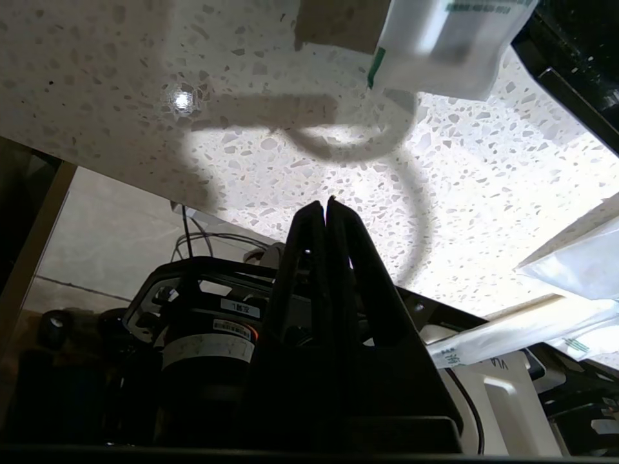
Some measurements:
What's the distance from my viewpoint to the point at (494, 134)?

164 mm

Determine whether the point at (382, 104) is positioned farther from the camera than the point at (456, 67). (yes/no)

yes

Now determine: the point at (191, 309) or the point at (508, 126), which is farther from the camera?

the point at (191, 309)

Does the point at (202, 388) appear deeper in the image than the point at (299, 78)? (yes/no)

yes

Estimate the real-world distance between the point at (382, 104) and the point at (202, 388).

264 mm

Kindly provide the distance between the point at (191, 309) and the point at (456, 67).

302 mm

